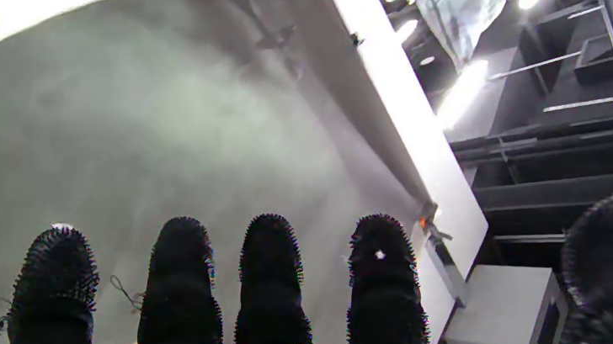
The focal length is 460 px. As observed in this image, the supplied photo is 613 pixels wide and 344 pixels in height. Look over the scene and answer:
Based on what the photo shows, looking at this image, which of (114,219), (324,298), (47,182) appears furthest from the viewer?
(324,298)

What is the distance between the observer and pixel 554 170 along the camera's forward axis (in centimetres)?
307.5

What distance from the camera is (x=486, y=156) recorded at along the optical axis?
11.306 feet

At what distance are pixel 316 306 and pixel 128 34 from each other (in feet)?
2.050

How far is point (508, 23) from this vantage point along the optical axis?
459.9 cm

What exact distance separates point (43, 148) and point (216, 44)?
416 mm

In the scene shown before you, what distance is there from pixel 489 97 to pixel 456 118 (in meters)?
0.390

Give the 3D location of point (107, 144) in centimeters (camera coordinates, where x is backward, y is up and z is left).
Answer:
(-68.1, 4.2, 30.5)

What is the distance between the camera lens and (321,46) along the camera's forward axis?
117.6cm

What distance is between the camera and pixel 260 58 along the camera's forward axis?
3.267 ft

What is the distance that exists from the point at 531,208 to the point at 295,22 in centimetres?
203.8

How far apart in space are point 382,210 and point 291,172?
0.333 metres

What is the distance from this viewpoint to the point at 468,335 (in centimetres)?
222.0

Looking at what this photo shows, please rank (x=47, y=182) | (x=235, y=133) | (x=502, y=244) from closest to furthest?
(x=47, y=182)
(x=235, y=133)
(x=502, y=244)

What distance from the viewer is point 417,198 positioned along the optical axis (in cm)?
134.8

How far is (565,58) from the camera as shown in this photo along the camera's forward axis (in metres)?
4.004

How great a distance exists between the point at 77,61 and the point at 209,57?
0.875ft

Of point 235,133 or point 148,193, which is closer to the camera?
point 148,193

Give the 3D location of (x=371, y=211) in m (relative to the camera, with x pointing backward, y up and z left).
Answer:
(-1.169, -0.099, -0.160)

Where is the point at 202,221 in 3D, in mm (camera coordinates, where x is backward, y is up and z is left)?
(-778, -85, 179)

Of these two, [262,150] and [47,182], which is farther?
[262,150]

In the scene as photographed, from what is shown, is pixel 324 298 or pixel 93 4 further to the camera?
pixel 324 298

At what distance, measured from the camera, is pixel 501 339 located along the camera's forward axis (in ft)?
6.950
